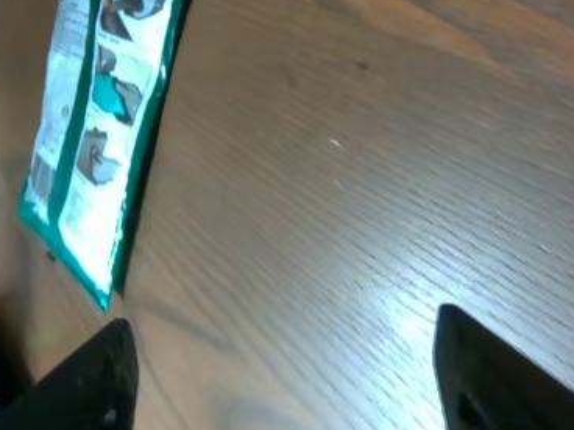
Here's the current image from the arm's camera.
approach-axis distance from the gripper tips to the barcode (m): 0.270
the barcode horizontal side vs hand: left
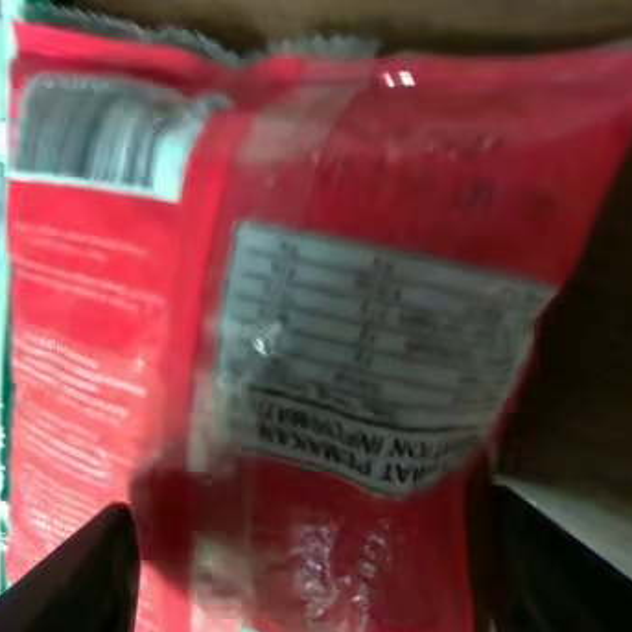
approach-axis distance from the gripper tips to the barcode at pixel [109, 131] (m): 0.024
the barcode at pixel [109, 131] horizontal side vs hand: left
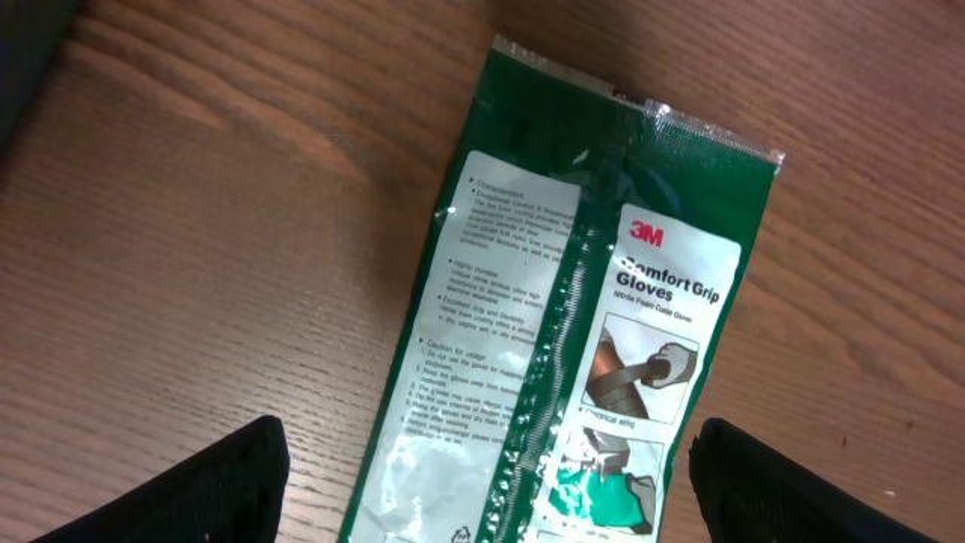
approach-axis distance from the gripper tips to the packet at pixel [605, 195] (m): 0.131
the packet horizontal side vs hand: right
